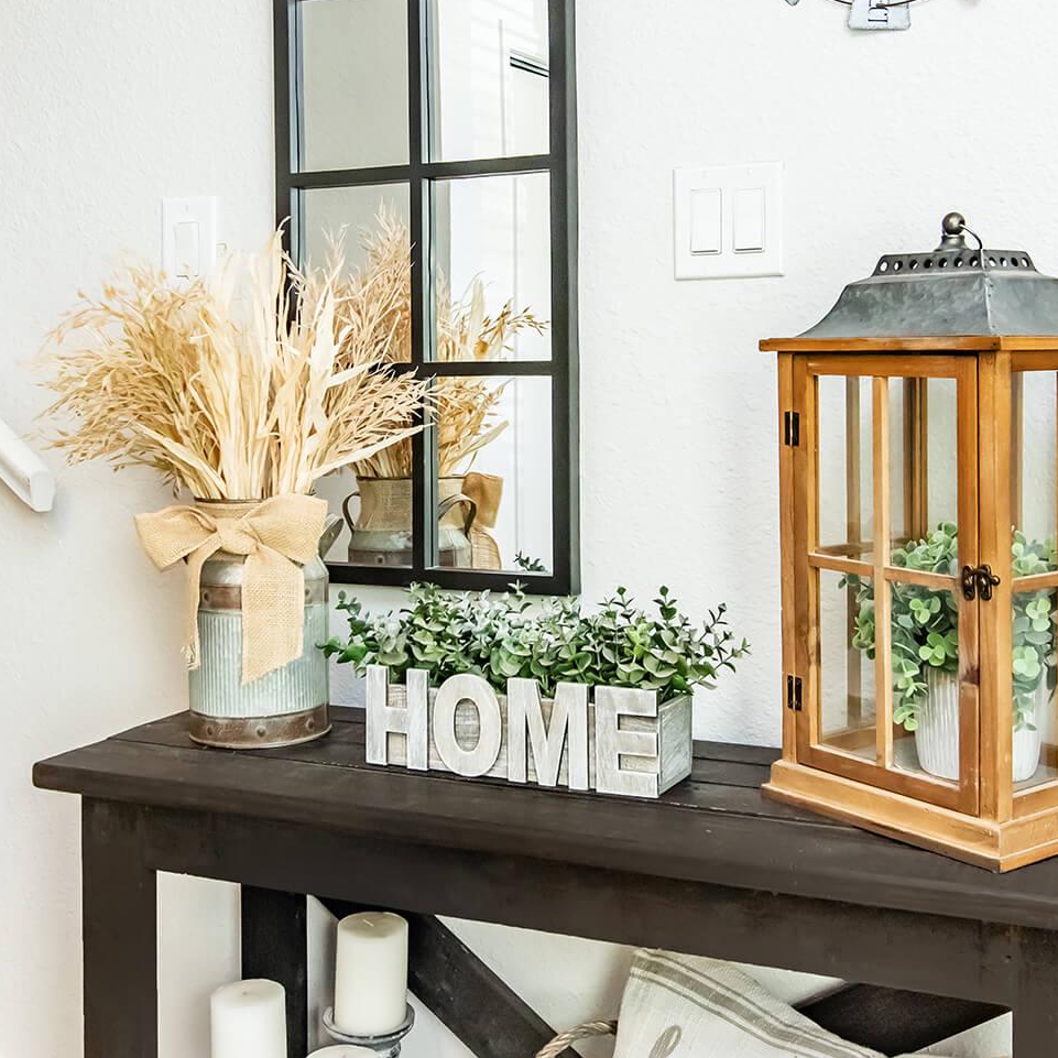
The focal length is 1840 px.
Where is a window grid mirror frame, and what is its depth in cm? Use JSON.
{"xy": [428, 111], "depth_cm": 200.9}
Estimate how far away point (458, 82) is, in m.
2.000
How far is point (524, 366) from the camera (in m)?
1.971
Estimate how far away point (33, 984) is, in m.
2.313
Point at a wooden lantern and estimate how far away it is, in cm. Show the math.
Location: (959, 560)
Edge pixels: (949, 217), (975, 861)
Span in the image = √((975 − 949)² + (861 − 217)²) = 645 px
Physical span ≈ 55.9 cm
Depth = focal length × physical span / span in the image = 1840 × 55.9 / 645 = 159.5 cm
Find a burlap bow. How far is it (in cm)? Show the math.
Location: (262, 578)
Edge pixels: (196, 499), (298, 653)
Span in the image = √((298 − 196)² + (653 − 499)²) = 185 px
Physical span ≈ 18.8 cm
Depth = focal length × physical span / span in the image = 1840 × 18.8 / 185 = 187.0 cm
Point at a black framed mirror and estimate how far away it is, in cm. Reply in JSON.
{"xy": [436, 138], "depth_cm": 200.8}
